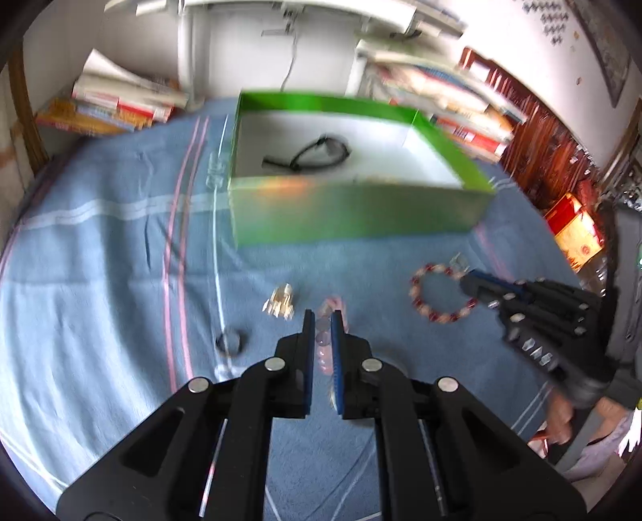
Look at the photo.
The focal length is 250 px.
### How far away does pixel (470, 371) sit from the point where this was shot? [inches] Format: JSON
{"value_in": 6.8}

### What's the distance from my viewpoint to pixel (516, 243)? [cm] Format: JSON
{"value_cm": 29.3}

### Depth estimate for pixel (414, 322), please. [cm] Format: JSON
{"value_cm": 19.5}

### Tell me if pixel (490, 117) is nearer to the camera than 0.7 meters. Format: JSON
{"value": true}

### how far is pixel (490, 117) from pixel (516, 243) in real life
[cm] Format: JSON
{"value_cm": 27.2}

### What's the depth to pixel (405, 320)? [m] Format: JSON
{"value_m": 0.195}

